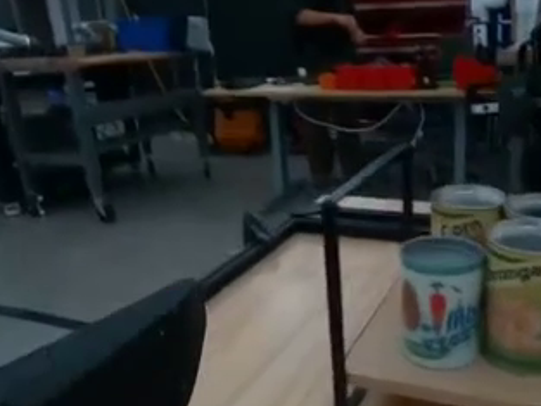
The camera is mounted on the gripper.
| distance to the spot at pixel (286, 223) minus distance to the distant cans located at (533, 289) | 0.5 meters |
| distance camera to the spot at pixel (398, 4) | 4.1 meters |
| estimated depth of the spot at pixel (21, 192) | 4.2 meters |
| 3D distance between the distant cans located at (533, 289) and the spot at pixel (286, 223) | 0.5 meters |
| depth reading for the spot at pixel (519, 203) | 0.5 meters |
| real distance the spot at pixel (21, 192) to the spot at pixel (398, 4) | 3.0 meters |
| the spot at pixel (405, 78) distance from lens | 3.1 meters |
